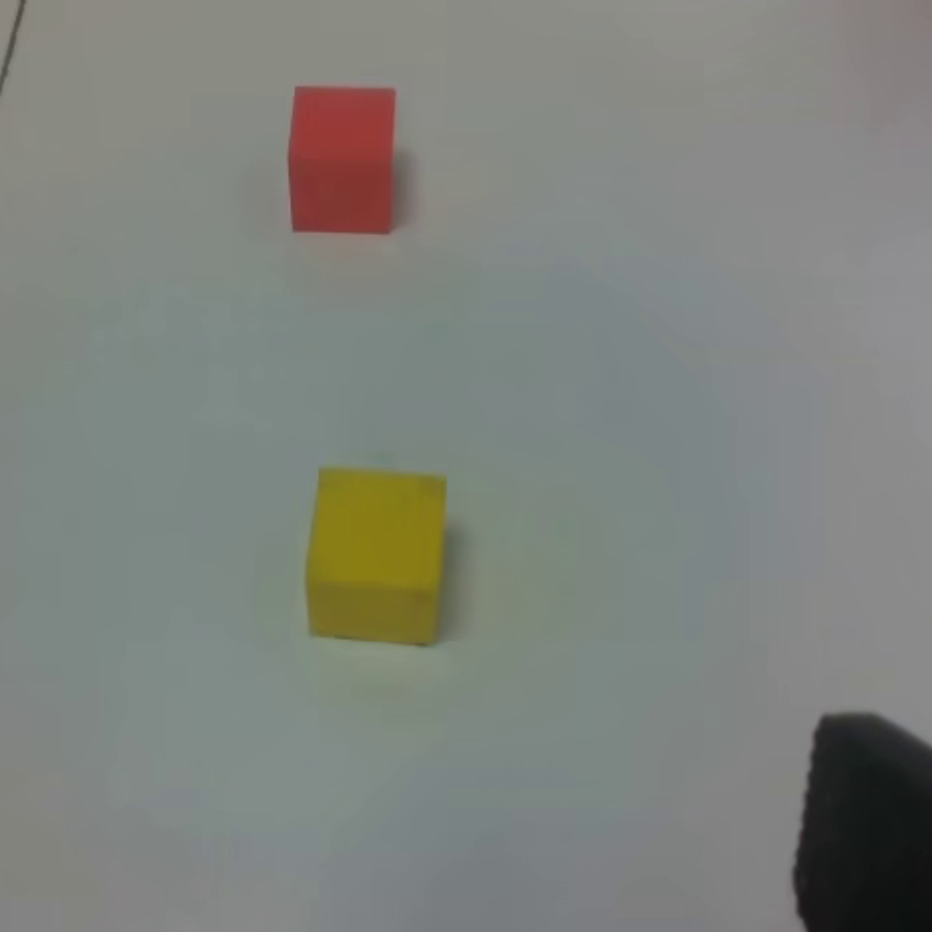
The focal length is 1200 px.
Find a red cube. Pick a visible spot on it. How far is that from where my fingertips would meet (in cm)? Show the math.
Where the fingertips would meet: at (361, 798), depth: about 12.0 cm
Red cube: at (339, 159), depth: about 46.6 cm
Ahead = object depth - fingertip depth = 46.6 - 12.0 = 34.6 cm
Right of the fingertips: about 0.5 cm
Down from the fingertips: about -15.7 cm
Total distance = sqrt(ahead^2 + right^2 + down^2) = sqrt(34.6^2 + 0.5^2 + (-15.7)^2) = 38.0 cm
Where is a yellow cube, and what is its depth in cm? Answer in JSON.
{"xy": [377, 556], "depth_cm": 36.1}
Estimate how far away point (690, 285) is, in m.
0.466
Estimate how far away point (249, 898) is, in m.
0.340
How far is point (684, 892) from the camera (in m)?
0.335
